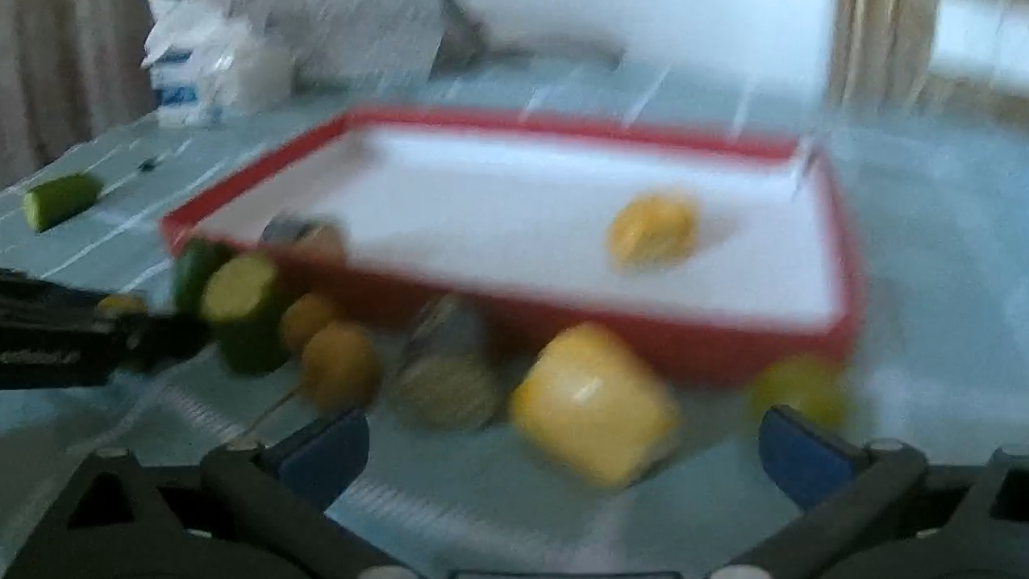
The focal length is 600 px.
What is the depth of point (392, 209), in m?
0.339
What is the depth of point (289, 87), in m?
0.587
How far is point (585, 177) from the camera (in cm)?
37.5
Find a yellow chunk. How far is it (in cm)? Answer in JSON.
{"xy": [589, 401], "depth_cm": 17.2}
